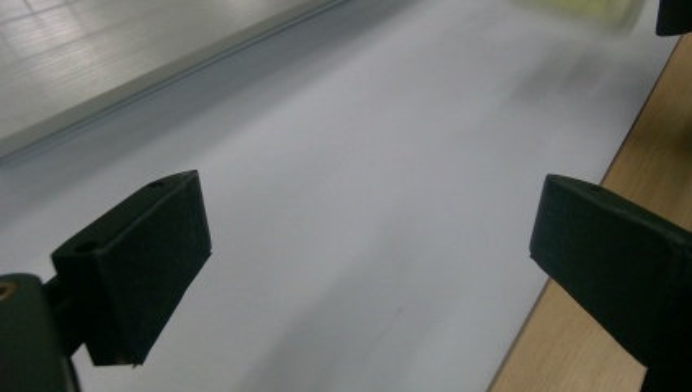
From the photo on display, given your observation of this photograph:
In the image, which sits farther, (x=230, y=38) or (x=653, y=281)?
(x=230, y=38)

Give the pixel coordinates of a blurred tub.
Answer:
(578, 7)

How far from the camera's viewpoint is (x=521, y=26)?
0.315 meters

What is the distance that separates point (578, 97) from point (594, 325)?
177mm

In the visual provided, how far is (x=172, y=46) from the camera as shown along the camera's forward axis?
242 millimetres

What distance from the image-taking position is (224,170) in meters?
0.199

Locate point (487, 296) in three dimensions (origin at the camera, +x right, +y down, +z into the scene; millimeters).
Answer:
(65, 46, 163)

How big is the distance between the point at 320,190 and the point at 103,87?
14.9 cm

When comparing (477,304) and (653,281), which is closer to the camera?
(653,281)

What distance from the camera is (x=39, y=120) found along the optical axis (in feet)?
0.641

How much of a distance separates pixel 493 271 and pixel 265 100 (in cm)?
17.4

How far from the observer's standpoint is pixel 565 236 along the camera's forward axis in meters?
0.085

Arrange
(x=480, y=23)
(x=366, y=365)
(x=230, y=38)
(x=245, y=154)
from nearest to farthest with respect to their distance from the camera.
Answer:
(x=366, y=365) → (x=245, y=154) → (x=230, y=38) → (x=480, y=23)

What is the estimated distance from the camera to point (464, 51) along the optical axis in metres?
0.286

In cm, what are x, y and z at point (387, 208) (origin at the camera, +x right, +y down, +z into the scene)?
(2.2, 0.6, 19.0)

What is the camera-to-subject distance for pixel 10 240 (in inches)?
6.52

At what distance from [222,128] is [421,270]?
145 millimetres

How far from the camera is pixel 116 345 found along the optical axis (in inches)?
2.53
